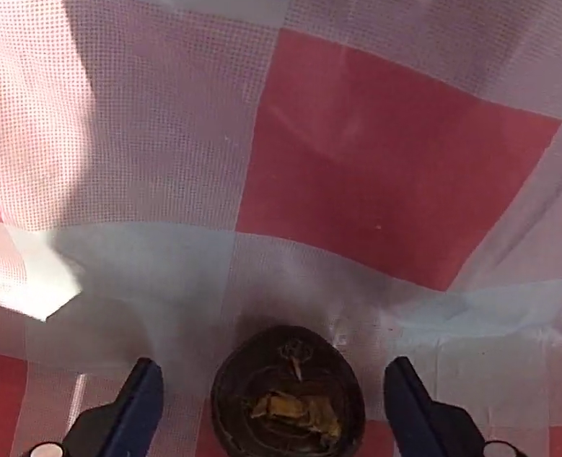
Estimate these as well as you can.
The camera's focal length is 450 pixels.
<question>Please report the distance between the lens and the spot at column 71, row 307. Roughly is fine.</question>
<answer>11 cm</answer>
<question>Depth estimate for the spot at column 488, row 302, please. Roughly is fine.</question>
<answer>11 cm</answer>
<question>Order the spot at column 423, row 455 and the spot at column 423, row 379 by distance to the camera: which is closest?</question>
<answer>the spot at column 423, row 455</answer>
<question>what is the distance from camera to the spot at column 203, row 270 minus the distance to the spot at column 304, row 123
Roughly is fine.</question>
<answer>3 cm</answer>
<question>What's the distance to the spot at column 66, row 424 from the camera position? Roughly is fine.</question>
<answer>11 cm</answer>
<question>Judging from the image, how far is the spot at column 304, row 123 from the spot at column 423, row 455? Roughly is fine.</question>
<answer>7 cm</answer>
<question>From the spot at column 66, row 424, how far is the spot at column 488, row 302? Roughly is fine.</question>
<answer>13 cm</answer>
